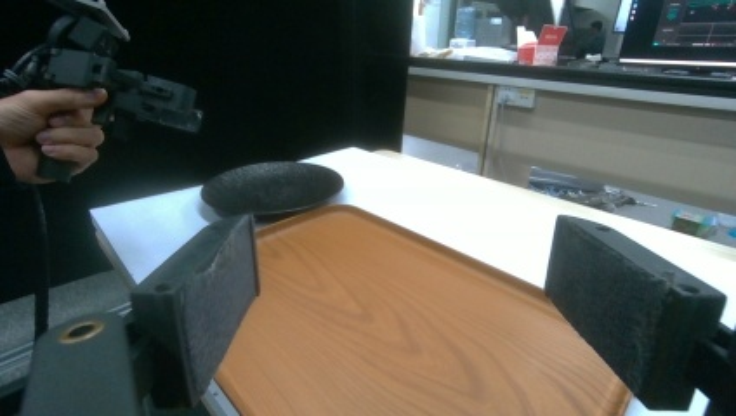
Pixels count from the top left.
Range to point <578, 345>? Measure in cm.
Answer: 30 cm
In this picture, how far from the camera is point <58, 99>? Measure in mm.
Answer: 315 mm
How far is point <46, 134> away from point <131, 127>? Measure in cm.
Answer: 7 cm
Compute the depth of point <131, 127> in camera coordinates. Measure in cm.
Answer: 38 cm
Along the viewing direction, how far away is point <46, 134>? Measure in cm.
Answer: 32 cm
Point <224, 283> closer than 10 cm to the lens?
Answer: yes
